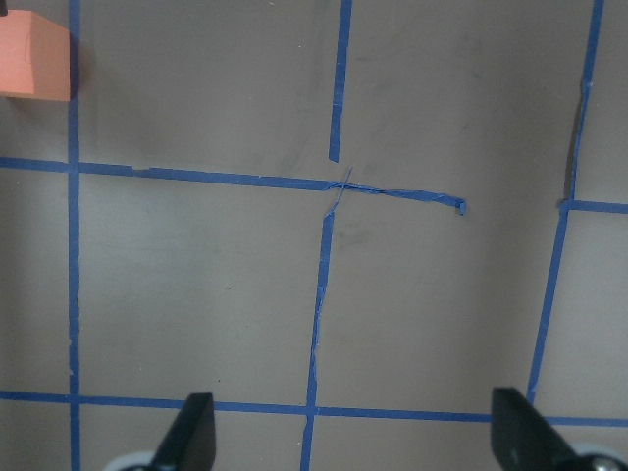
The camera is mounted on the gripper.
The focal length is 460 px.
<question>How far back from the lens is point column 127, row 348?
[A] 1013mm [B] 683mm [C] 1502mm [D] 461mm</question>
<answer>[D]</answer>
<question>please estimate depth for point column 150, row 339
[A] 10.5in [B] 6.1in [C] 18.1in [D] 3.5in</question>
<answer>[C]</answer>
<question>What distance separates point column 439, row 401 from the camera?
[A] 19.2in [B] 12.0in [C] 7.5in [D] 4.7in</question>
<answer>[A]</answer>
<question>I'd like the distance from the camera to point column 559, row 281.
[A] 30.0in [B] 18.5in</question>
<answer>[B]</answer>
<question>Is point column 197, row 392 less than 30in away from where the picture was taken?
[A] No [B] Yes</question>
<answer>[B]</answer>
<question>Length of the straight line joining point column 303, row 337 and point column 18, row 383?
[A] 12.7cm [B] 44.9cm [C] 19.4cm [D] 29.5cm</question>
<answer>[D]</answer>
